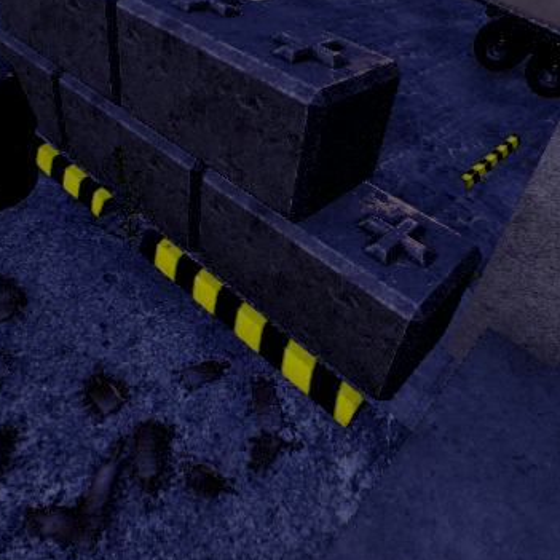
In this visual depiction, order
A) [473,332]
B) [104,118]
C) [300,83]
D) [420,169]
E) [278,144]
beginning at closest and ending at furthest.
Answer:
[300,83] < [278,144] < [473,332] < [104,118] < [420,169]

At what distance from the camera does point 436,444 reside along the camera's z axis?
3.07 meters

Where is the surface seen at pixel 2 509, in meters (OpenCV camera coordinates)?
(-1.43, 1.15, 2.98)

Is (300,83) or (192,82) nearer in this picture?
(300,83)

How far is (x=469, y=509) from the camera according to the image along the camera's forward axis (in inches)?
112

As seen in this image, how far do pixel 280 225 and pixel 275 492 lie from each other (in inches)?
63.6

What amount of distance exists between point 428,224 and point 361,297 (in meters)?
0.86

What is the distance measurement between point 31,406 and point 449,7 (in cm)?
1463

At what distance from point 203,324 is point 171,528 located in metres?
1.36

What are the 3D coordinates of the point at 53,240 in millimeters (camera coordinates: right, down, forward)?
(-1870, -365, 4351)

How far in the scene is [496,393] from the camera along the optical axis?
11.0ft

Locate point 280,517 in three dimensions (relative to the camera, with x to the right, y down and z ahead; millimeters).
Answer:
(13, 1280, 3096)

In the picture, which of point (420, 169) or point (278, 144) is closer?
point (278, 144)

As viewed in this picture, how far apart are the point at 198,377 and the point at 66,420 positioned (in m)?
0.82

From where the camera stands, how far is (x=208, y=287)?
4.00 metres

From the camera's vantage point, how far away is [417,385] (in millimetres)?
3906

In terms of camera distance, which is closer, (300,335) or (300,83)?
(300,83)

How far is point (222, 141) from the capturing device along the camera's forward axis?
3471 millimetres

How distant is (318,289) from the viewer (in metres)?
3.55

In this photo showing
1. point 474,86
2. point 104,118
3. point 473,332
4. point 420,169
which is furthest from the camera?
point 474,86

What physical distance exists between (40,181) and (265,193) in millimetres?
2607

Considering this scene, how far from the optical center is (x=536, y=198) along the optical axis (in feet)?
9.83

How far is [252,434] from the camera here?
3403mm
